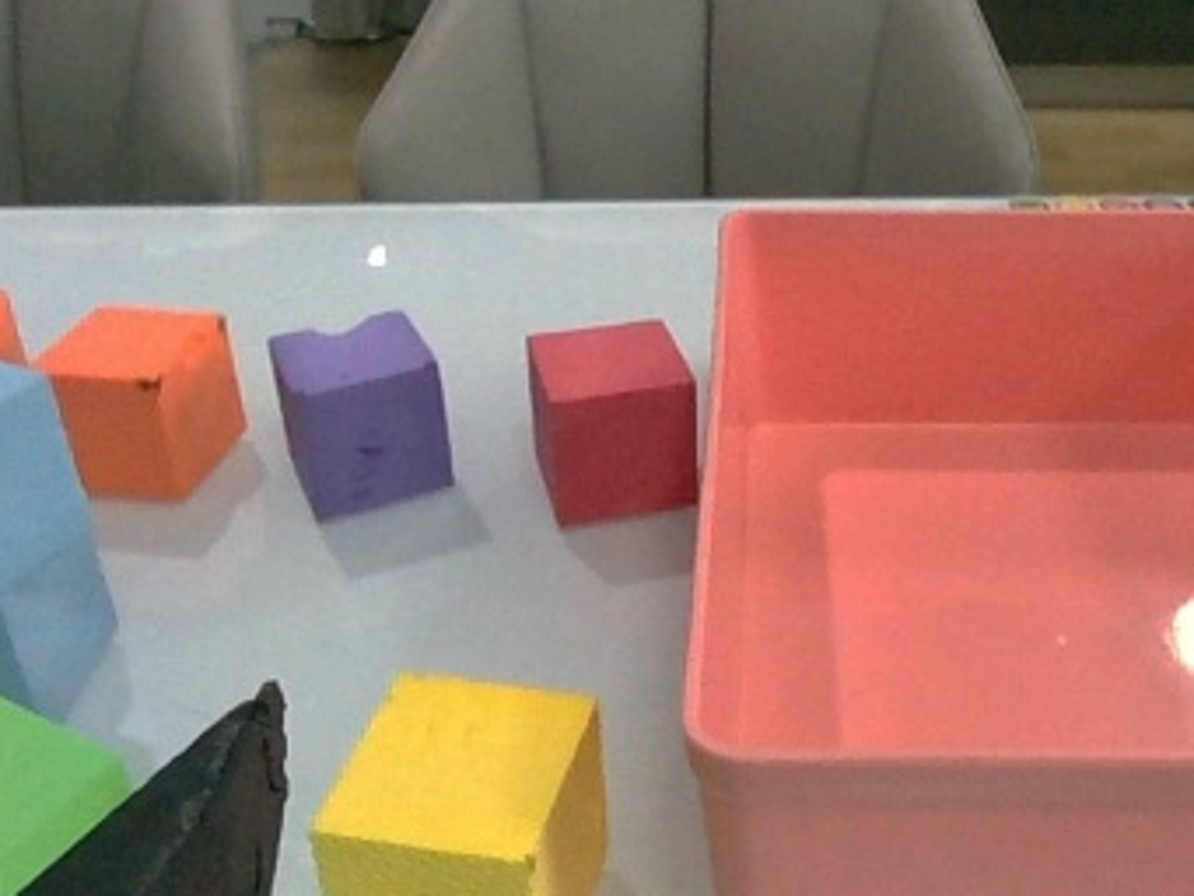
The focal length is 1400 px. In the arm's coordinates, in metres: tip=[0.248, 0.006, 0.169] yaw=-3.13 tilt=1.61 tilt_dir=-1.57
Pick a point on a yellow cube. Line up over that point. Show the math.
Yellow cube: pixel (460, 841)
Where the gripper would land: below the image
Offset right in the image ≈ -0.071 m
Offset up in the image ≈ 0.178 m
Image right, in the arm's axes = (cos(yaw), sin(yaw)) = (cos(-3.13), sin(-3.13)) = (-1.000, -0.012)
Image up, in the arm's axes = (-sin(yaw), cos(yaw)) = (0.012, -1.000)
Move = offset right * image right + offset up * image up = -0.071 * (-1.000, -0.012) + 0.178 * (0.012, -1.000) = (0.073, -0.177) m
Goal = tip + move = (0.248, 0.006) + (0.073, -0.177) = (0.321, -0.171) m
Length of the move = sqrt(0.073^2 + (-0.177)^2) = 0.191 m
Already lined up (within 0.02 m)? 0.191 >= 0.02, so no
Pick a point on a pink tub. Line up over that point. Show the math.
Pink tub: pixel (1111, 848)
Where the gripper would land: below the image
Offset right in the image ≈ 0.086 m
Offset up in the image ≈ 0.164 m
Image right, in the arm's axes = (cos(yaw), sin(yaw)) = (cos(-3.13), sin(-3.13)) = (-1.000, -0.012)
Image up, in the arm's axes = (-sin(yaw), cos(yaw)) = (0.012, -1.000)
Move = offset right * image right + offset up * image up = 0.086 * (-1.000, -0.012) + 0.164 * (0.012, -1.000) = (-0.084, -0.165) m
Goal = tip + move = (0.248, 0.006) + (-0.084, -0.165) = (0.164, -0.159) m
Length of the move = sqrt((-0.084)^2 + (-0.165)^2) = 0.185 m
Already lined up (within 0.02 m)? 0.185 >= 0.02, so no
